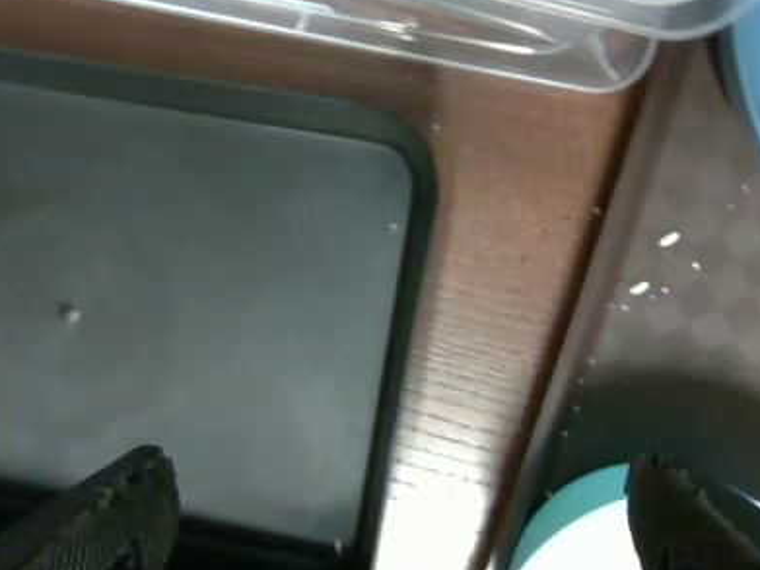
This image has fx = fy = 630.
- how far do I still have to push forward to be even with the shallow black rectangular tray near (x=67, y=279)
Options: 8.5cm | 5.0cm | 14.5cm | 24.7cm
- 14.5cm
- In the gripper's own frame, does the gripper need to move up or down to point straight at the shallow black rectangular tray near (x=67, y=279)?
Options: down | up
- down
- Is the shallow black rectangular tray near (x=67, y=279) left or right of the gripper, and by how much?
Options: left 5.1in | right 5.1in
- left 5.1in
